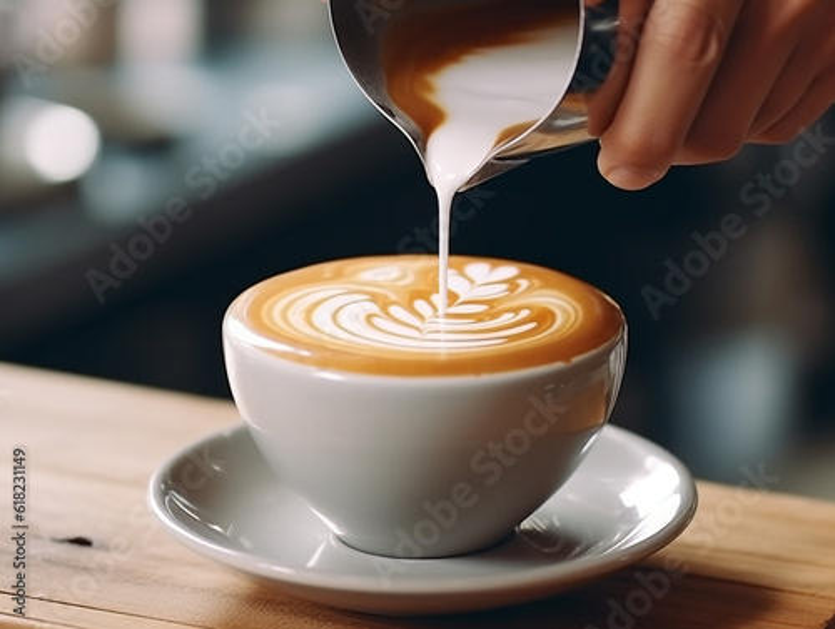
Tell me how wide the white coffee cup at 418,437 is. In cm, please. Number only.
9.3

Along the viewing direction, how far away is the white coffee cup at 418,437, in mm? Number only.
568

